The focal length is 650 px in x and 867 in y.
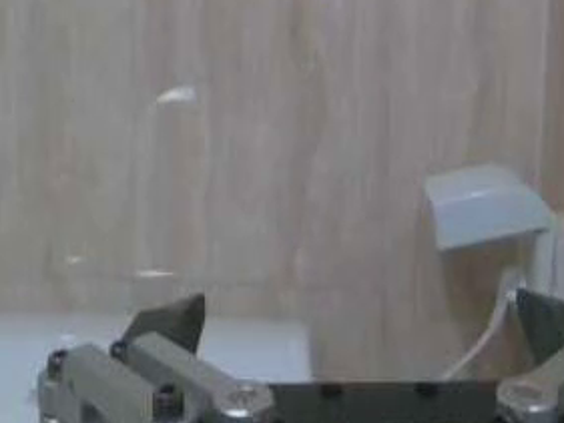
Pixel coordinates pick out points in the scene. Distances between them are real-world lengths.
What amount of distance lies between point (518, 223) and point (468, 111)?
16.3 cm

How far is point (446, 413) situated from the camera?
140mm

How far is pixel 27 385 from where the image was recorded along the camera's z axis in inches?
22.34

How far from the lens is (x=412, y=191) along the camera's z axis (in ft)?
2.517

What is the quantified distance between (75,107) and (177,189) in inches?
5.39

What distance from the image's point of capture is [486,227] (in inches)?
24.62

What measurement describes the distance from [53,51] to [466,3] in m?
0.481

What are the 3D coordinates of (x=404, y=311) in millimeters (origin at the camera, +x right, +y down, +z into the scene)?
(147, 88, 786)

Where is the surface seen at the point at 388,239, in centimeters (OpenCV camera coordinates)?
(12.7, 2.3, 77.6)

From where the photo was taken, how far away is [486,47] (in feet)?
2.427

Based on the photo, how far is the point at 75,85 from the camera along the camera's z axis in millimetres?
765

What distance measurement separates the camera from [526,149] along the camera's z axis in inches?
29.69

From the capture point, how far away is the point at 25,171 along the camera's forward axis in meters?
0.782

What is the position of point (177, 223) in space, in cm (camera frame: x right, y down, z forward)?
(-12.2, 0.8, 78.4)

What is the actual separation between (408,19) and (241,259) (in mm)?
290

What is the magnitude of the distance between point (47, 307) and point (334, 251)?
1.122 ft

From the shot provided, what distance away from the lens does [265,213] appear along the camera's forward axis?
0.778 metres

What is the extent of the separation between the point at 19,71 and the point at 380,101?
0.418 meters
